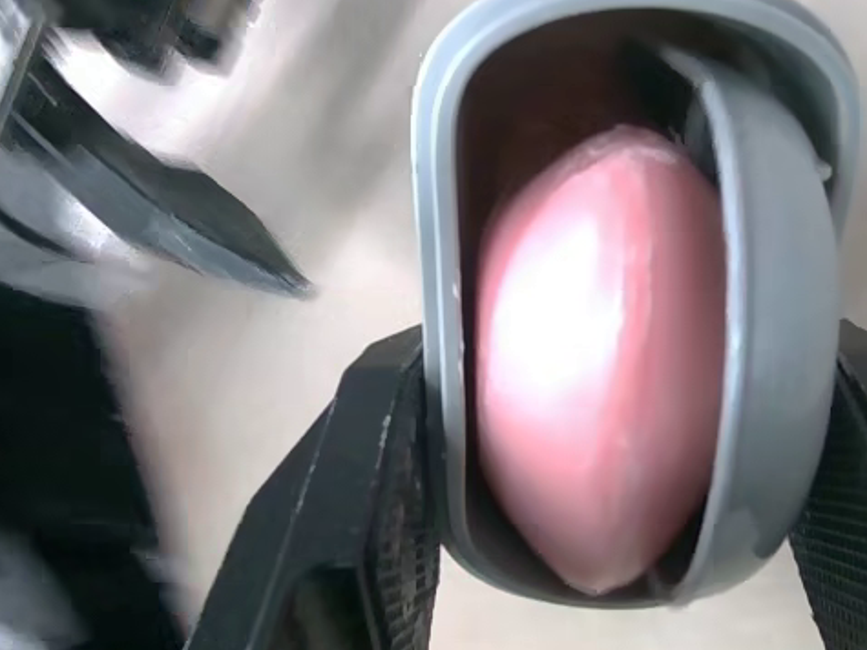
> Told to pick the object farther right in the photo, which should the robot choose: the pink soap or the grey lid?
The grey lid
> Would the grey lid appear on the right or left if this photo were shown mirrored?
Left
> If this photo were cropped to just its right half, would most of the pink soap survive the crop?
Yes
